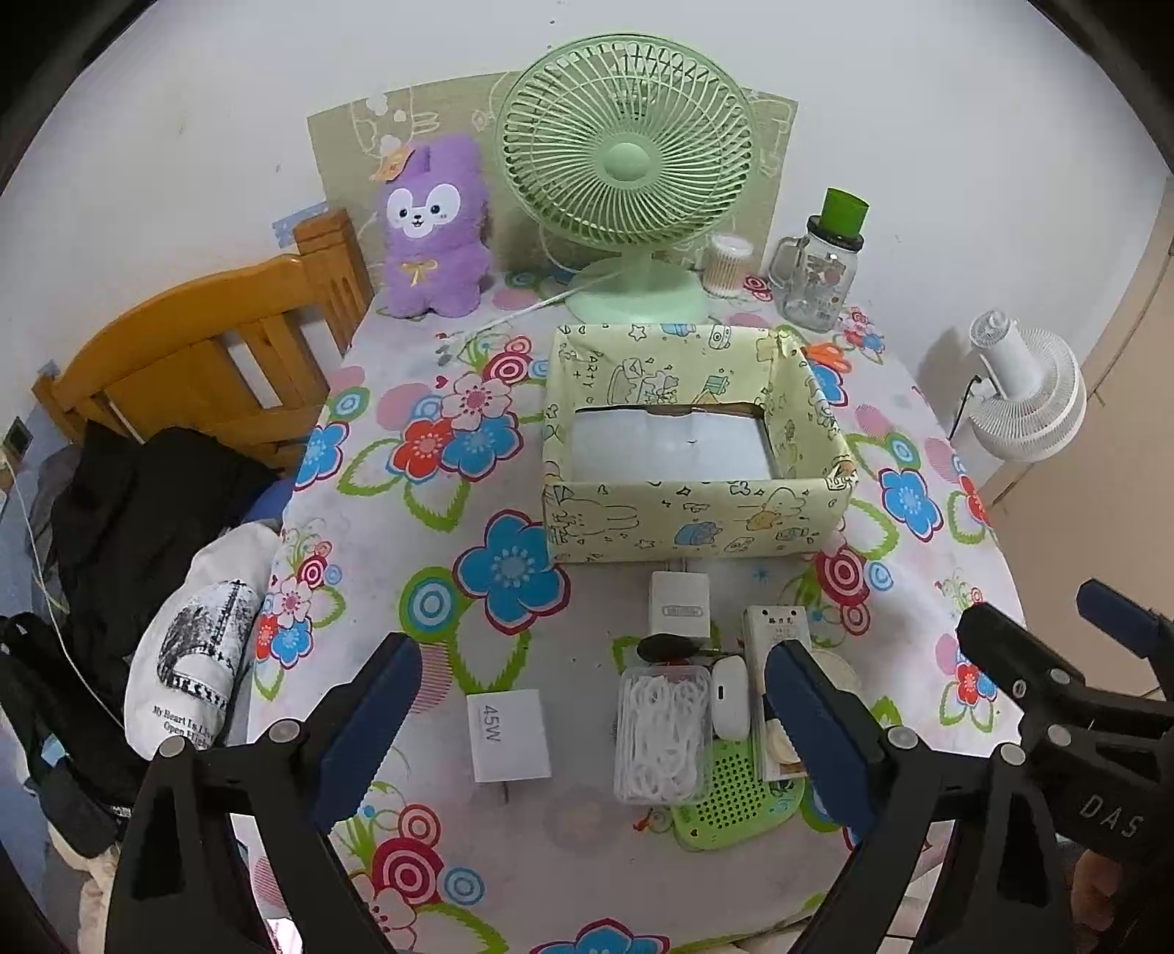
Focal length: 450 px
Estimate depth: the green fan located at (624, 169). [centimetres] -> 27.1 centimetres from the camera.
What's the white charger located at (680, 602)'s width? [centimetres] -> I'd put it at 4.1 centimetres.
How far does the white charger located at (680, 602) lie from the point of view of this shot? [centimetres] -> I'd estimate 28.8 centimetres.
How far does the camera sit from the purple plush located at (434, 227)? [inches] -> About 15.8 inches from the camera.
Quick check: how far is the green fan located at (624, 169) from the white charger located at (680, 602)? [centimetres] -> 32.3 centimetres or so.
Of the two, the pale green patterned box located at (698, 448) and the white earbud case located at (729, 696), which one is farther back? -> That would be the pale green patterned box.
